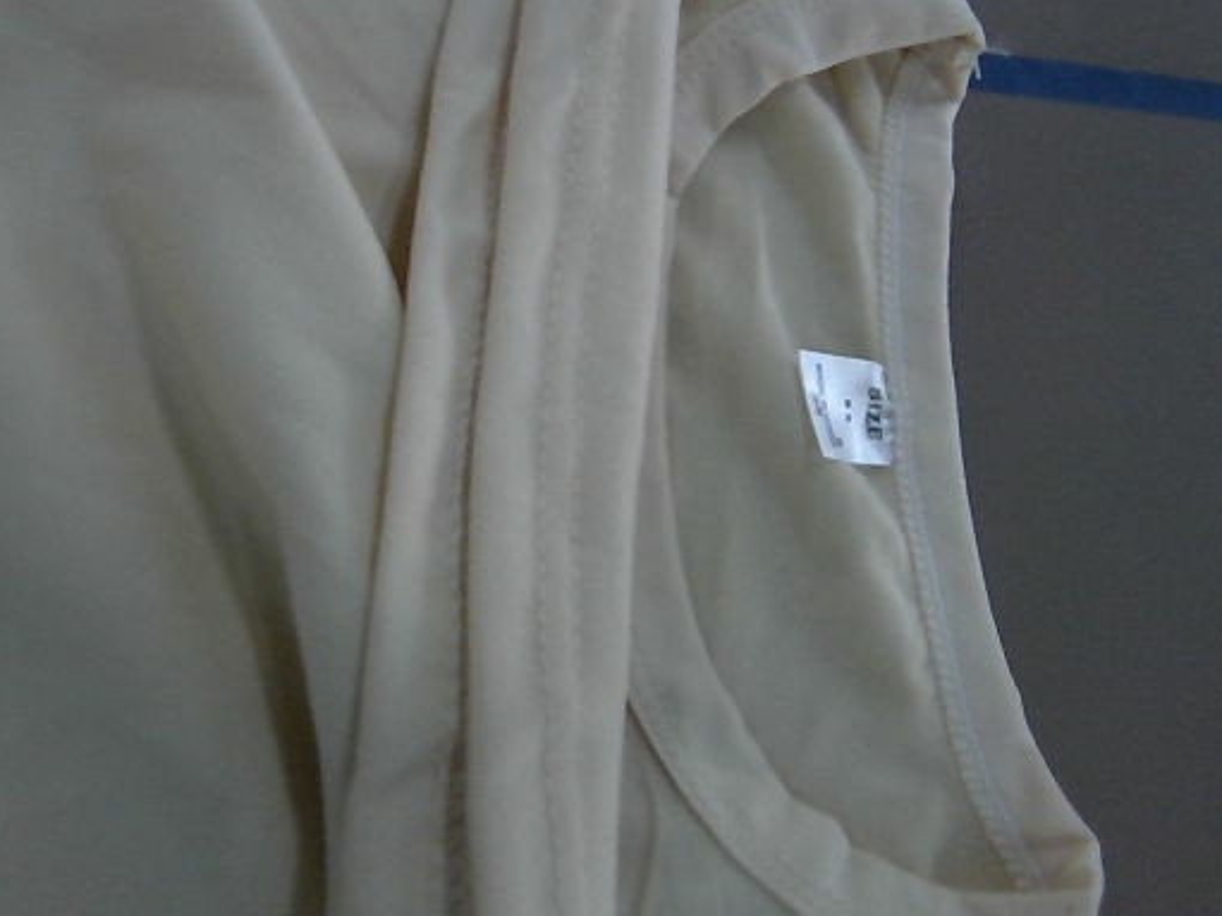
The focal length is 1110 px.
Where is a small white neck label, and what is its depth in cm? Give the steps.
Position in the image: (842, 388)
Opposite edges: (845, 357), (845, 460)
Size in pixels = 460 - 357 = 103 px
Actual size: about 2.0 cm
Depth = focal length * actual size / size in pixels = 1110 * 2.0 / 103 = 21.6 cm
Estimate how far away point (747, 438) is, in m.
0.203
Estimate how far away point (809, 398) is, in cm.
20.7
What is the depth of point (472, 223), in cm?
19.1
